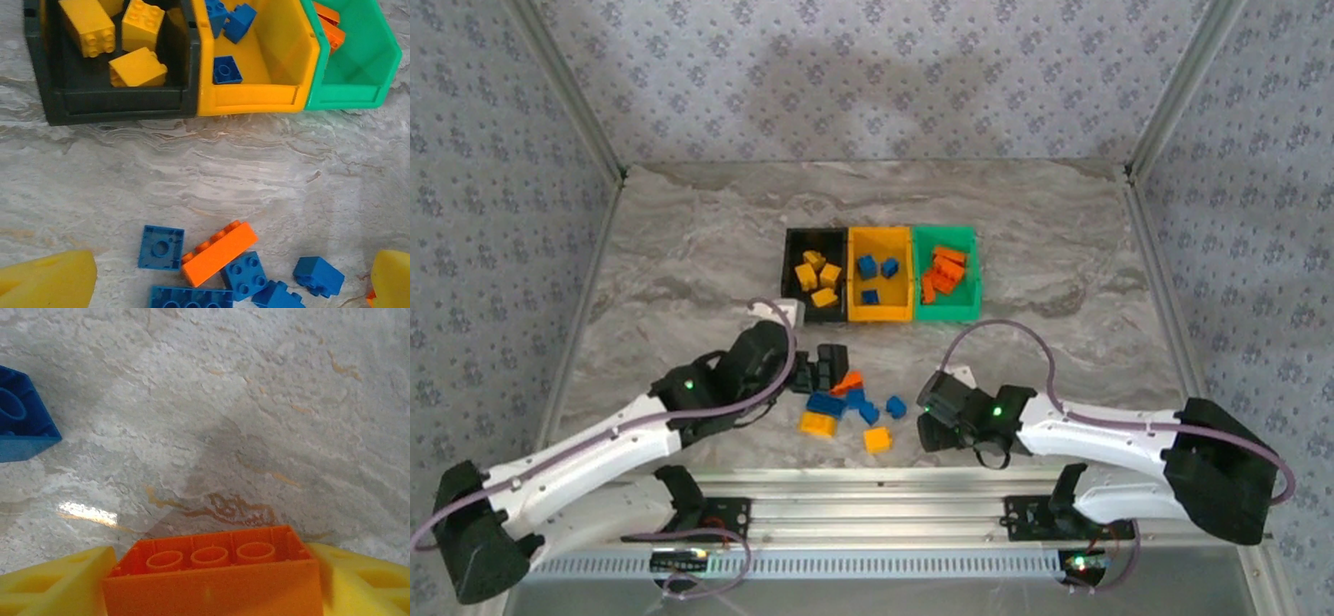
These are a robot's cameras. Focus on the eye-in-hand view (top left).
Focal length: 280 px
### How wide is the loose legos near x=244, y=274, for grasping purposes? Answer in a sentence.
It's about 34 millimeters across.

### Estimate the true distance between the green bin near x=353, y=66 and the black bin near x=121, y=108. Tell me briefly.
roughly 303 millimeters

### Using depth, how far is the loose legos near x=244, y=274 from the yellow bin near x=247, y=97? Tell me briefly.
Around 161 millimeters.

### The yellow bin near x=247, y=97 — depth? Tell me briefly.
Roughly 269 millimeters from the viewpoint.

